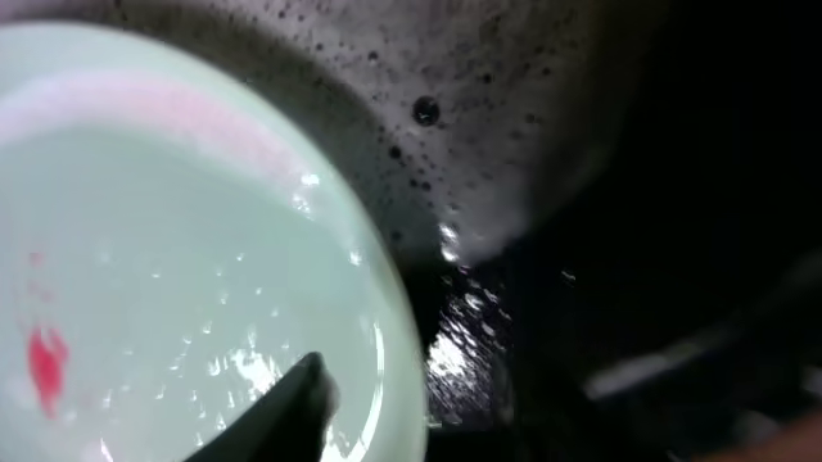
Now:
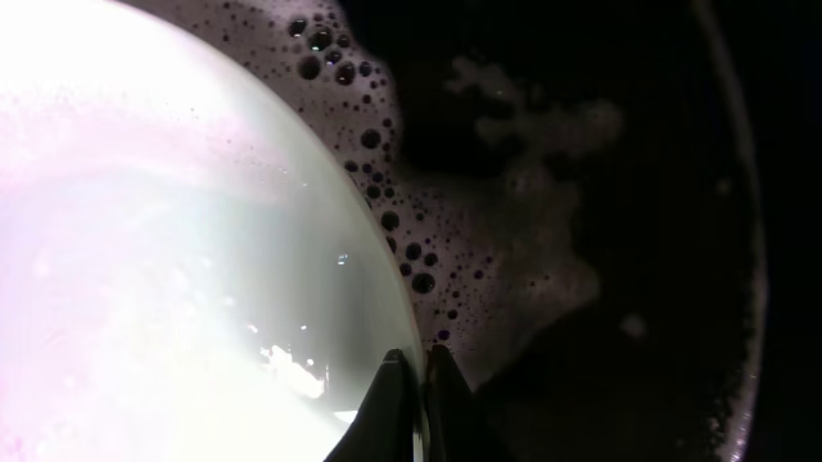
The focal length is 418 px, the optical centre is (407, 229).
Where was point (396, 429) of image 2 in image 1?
on the gripper
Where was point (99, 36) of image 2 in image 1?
out of view
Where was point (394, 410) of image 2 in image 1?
on the gripper
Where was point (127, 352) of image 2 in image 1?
out of view
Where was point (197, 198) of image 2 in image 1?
out of view
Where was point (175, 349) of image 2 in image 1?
out of view
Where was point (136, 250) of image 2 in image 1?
out of view
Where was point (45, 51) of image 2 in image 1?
out of view
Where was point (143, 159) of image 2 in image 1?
out of view
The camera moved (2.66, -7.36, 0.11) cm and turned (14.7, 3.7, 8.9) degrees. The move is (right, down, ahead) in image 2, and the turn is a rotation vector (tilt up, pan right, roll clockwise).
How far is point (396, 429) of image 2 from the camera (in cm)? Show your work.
Match in image 1: it moves with the camera, so can't triangulate
Depth ≈ 6.2 cm
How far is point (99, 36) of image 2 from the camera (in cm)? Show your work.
Match in image 1: out of view, so can't triangulate
Depth ≈ 10.9 cm
